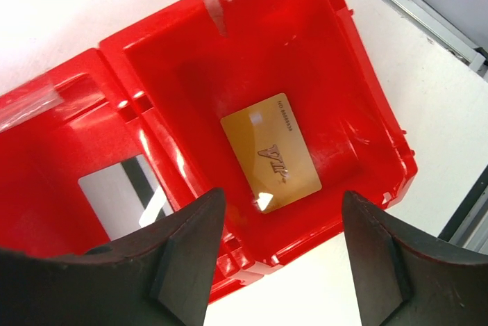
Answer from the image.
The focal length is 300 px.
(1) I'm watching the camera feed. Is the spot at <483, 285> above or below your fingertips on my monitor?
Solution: The spot at <483, 285> appears below the fingertips in the image.
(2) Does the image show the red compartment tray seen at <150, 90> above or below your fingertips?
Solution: The red compartment tray seen at <150, 90> appears above the fingertips in the image.
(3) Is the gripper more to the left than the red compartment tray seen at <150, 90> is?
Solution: no
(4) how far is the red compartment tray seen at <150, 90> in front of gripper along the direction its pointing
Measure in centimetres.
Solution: Something like 4.2 cm.
